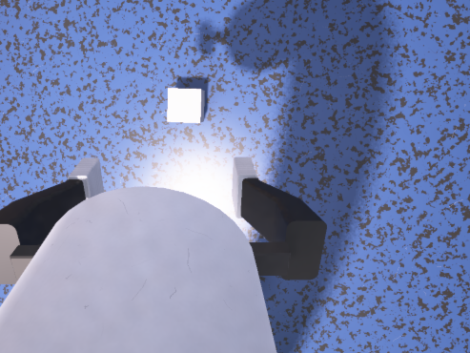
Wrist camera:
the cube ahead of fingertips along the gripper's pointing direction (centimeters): 21.0
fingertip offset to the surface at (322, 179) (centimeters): 17.3 right; 12.0 down; 19.9 forward
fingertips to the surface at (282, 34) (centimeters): 29.0
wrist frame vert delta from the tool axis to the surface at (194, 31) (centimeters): 5.3 up
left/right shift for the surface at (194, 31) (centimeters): 1.2 right
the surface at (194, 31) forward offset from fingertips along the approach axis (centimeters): 27.4
